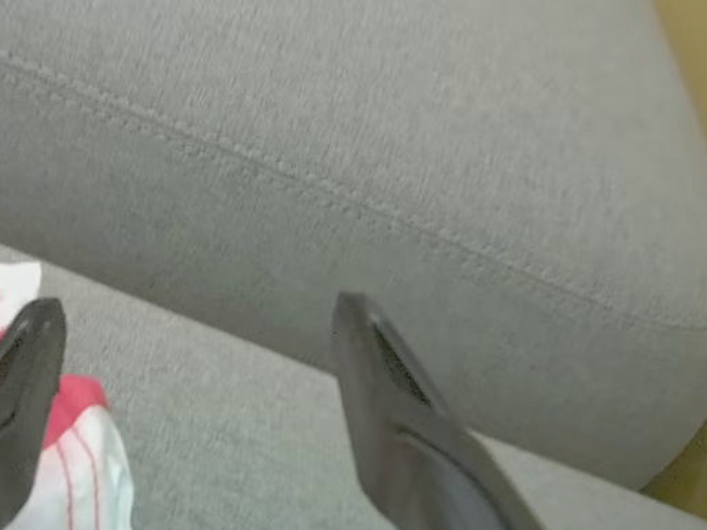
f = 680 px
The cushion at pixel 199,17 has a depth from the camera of 289 mm.
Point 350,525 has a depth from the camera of 158 mm.
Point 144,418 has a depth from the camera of 150 mm.
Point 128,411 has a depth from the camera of 150 mm.
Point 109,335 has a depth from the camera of 163 mm.
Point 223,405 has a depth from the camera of 163 mm.
